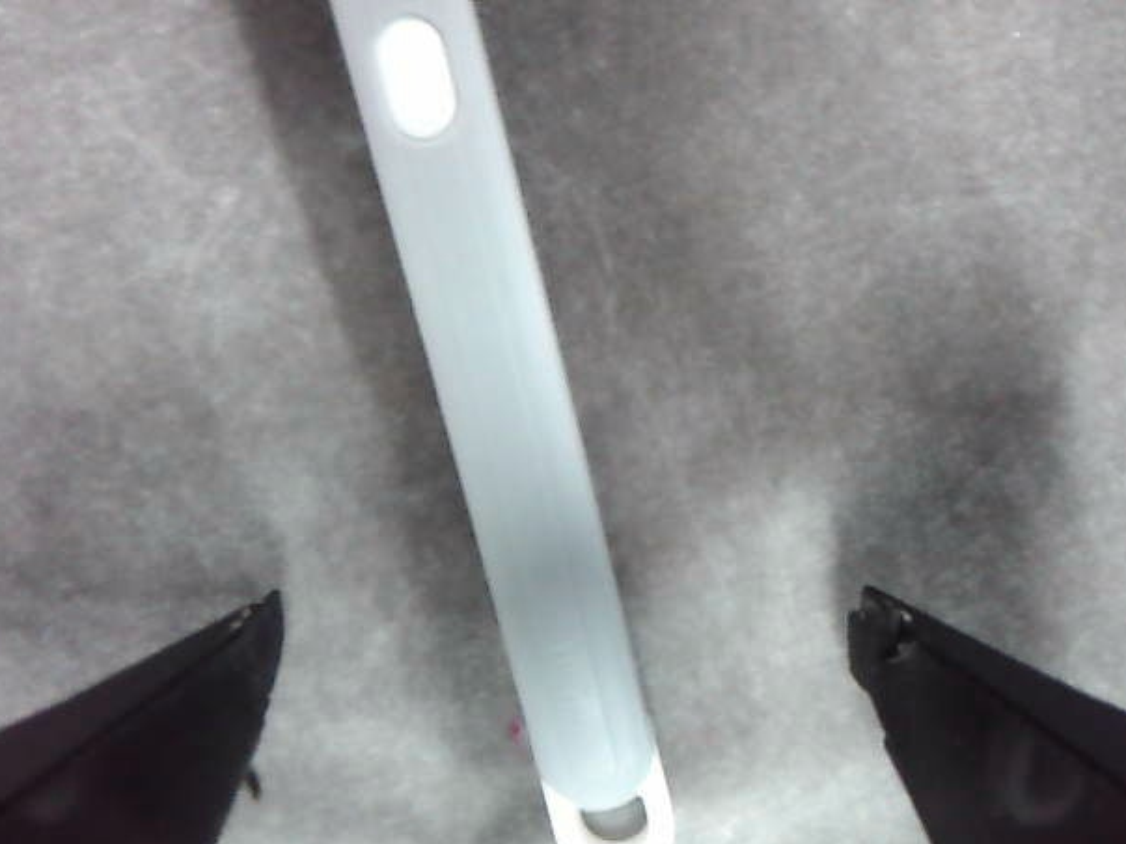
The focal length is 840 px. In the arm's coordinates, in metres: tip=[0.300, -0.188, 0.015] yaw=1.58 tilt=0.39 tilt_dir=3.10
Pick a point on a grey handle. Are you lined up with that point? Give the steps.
Grey handle: pixel (504, 427)
Where the gripper would land: (571, 619)
Gap right in the image ≈ -0.010 m
Gap up in the image ≈ 0.030 m
Image right, in the arm's axes = (cos(yaw), sin(yaw)) = (cos(1.58), sin(1.58)) = (-0.009, 1.000)
Image up, in the arm's axes = (-sin(yaw), cos(yaw)) = (-1.000, -0.009)
Move = gap right × image right + gap up × image up = -0.010 × (-0.009, 1.000) + 0.030 × (-1.000, -0.009) = (-0.030, -0.010) m
Goal = tip + move = (0.300, -0.188) + (-0.030, -0.010) = (0.270, -0.198) m
Length of the move = √((-0.030)² + (-0.010)²) = 0.032 m
Lined up (within 0.02 m)? 0.032 ≥ 0.02, so no
